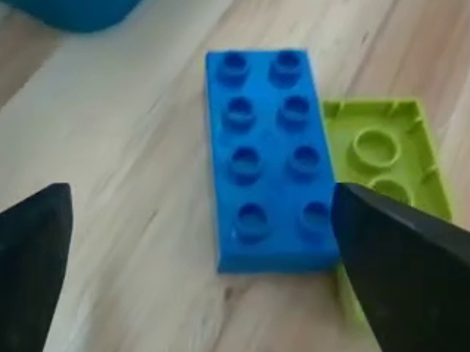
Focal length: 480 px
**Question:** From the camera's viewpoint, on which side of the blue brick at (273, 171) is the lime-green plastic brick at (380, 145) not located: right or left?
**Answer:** Left.

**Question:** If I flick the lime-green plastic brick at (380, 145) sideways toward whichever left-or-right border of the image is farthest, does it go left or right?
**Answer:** Left.

